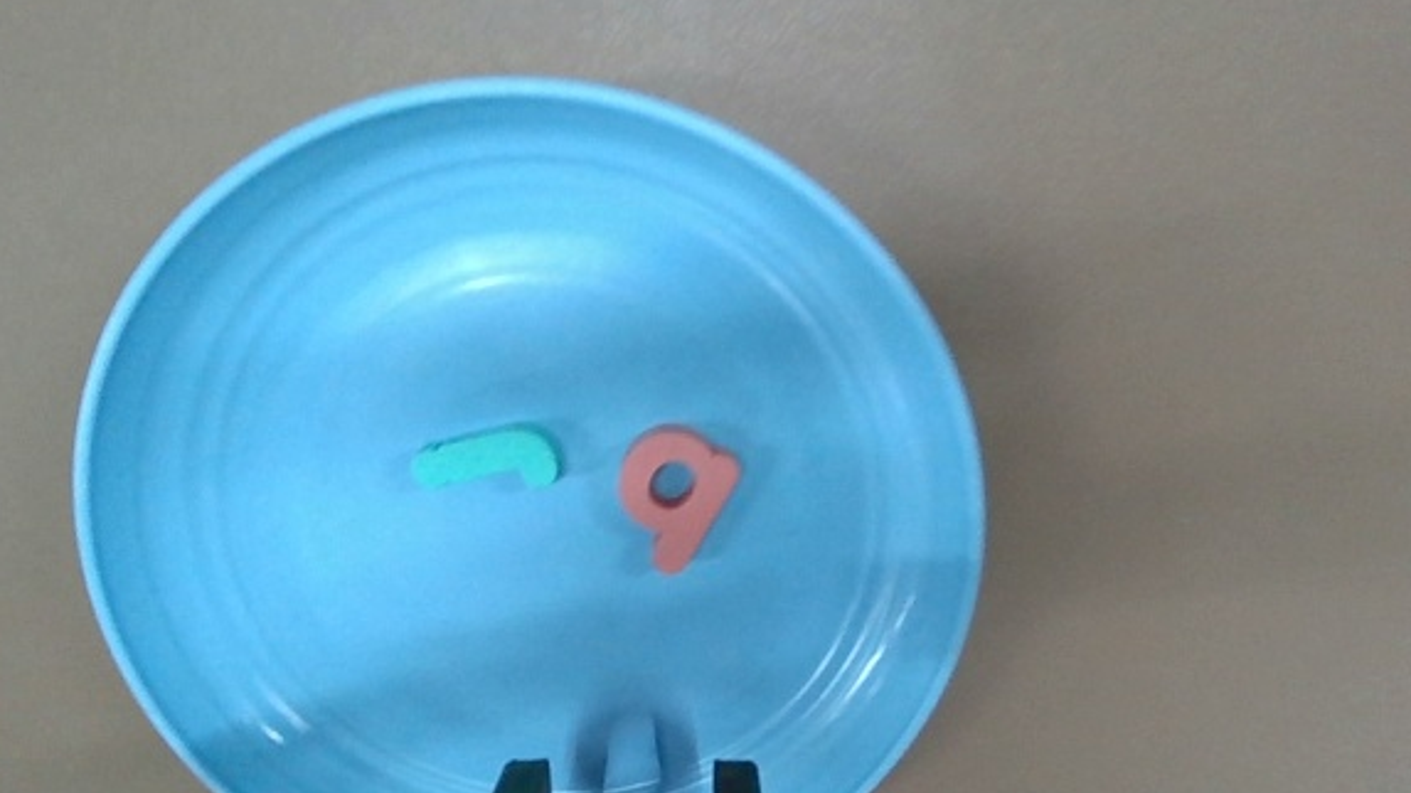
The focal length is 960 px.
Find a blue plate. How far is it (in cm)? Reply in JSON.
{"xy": [341, 296], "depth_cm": 21.0}
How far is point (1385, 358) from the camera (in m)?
0.227
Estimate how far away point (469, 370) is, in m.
0.216
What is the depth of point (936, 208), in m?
0.215
